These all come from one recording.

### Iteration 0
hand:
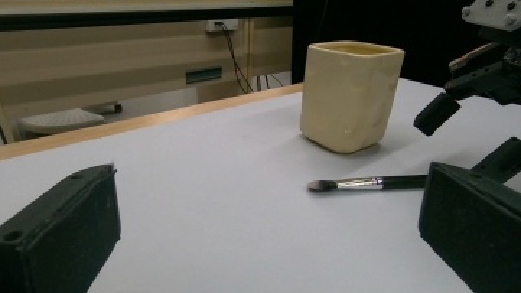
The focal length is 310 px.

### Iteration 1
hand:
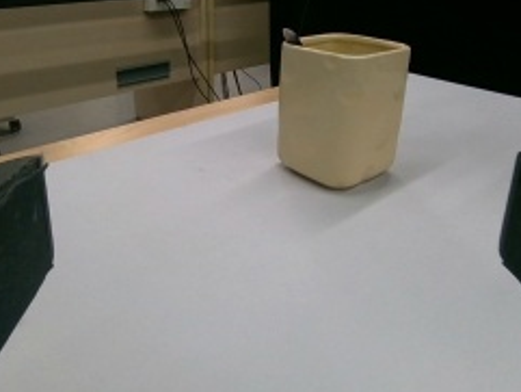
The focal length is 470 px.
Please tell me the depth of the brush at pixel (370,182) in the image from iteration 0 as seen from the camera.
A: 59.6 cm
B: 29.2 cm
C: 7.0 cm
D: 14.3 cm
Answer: B
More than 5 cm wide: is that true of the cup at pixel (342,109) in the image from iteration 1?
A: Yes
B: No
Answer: A
